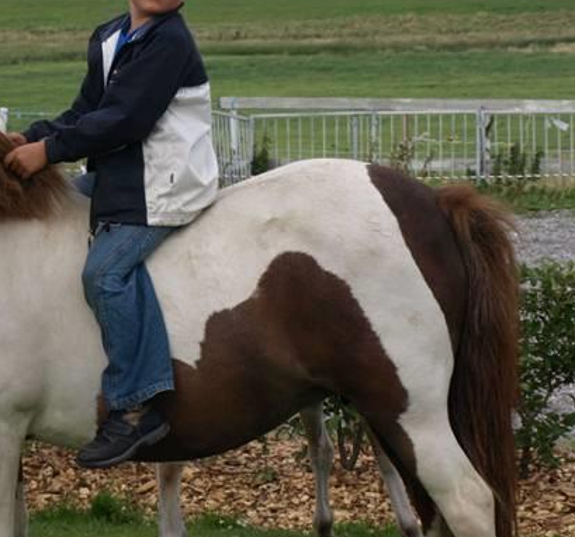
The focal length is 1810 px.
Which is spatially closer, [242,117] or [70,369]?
[70,369]

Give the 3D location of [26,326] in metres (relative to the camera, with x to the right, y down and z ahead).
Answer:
(-0.93, 0.21, 6.40)

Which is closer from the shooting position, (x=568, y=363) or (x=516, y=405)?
(x=516, y=405)

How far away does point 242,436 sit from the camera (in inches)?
256

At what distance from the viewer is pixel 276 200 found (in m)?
6.44

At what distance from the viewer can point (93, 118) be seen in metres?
6.34

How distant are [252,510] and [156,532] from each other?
64cm

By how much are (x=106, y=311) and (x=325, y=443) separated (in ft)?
8.20

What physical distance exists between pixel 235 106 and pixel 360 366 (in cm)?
1891

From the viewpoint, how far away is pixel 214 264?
20.9 ft

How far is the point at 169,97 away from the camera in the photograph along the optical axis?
6.42 meters

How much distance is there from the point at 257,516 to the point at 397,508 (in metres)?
1.45

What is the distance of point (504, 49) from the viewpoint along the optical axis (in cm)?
5079

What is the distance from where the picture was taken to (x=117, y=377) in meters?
6.28

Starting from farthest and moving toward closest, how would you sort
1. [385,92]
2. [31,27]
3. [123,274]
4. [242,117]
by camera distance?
[31,27] > [385,92] > [242,117] > [123,274]

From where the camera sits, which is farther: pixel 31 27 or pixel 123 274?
pixel 31 27

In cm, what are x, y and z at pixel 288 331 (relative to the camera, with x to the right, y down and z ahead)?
(0, 22, 633)

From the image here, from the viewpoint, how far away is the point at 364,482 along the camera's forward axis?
9969mm

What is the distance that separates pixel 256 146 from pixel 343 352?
18.4 m

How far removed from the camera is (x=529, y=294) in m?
9.46

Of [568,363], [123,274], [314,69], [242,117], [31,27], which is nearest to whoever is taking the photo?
[123,274]

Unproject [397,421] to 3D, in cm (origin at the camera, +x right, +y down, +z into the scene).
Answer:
(38, 53, 630)

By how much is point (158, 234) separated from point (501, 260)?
48.5 inches
